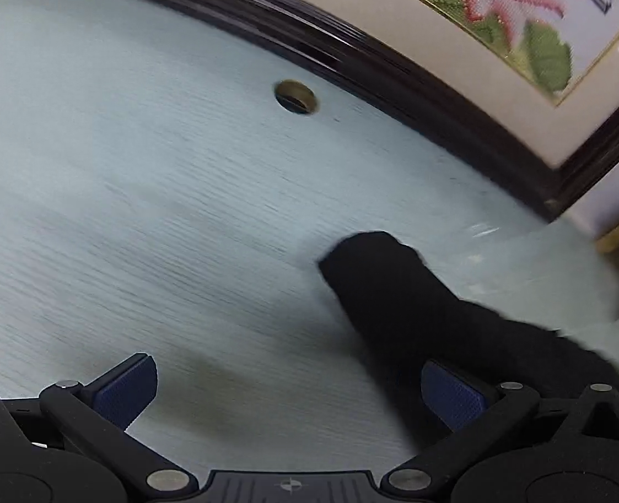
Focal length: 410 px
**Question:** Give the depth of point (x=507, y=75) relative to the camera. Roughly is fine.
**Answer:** Point (x=507, y=75) sits about 29 centimeters away.

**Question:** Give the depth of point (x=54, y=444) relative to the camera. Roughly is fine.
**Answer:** Point (x=54, y=444) sits about 7 centimeters away.

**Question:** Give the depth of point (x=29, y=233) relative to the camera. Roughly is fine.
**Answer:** Point (x=29, y=233) sits about 18 centimeters away.

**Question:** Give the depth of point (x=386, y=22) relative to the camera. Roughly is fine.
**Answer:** Point (x=386, y=22) sits about 28 centimeters away.

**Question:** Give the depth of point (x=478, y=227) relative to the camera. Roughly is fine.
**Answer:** Point (x=478, y=227) sits about 33 centimeters away.

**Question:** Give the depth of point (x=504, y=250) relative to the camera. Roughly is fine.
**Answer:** Point (x=504, y=250) sits about 34 centimeters away.

